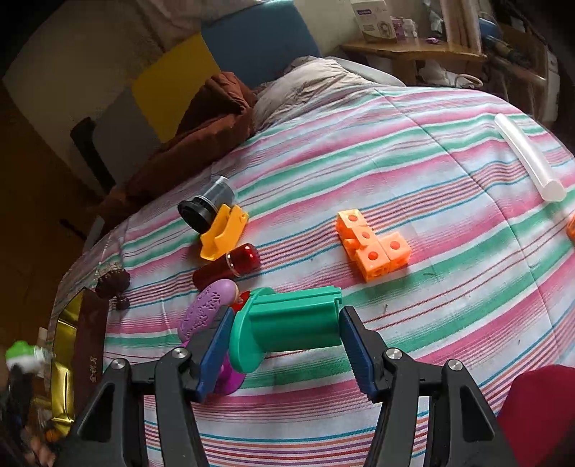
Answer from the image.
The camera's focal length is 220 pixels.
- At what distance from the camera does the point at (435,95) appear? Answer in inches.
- 10.1 inches
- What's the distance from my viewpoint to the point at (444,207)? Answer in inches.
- 6.5 inches
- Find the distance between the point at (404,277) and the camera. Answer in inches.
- 6.0 inches
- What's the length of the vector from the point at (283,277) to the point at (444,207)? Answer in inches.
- 6.6 inches
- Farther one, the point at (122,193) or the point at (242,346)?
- the point at (122,193)
